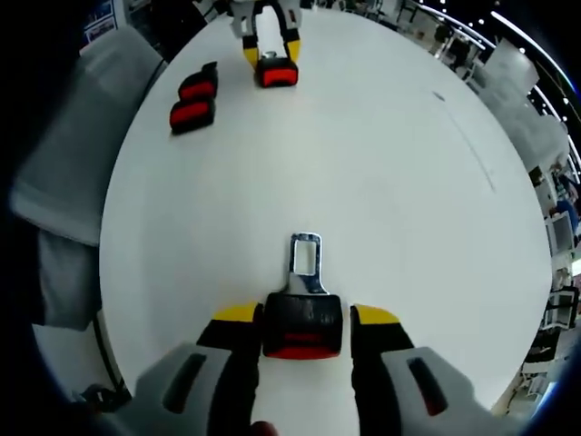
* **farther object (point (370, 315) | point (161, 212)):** point (161, 212)
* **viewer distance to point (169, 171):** 15.9 centimetres
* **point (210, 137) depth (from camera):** 17.5 centimetres
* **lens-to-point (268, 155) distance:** 17.1 centimetres
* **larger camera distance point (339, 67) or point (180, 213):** point (339, 67)
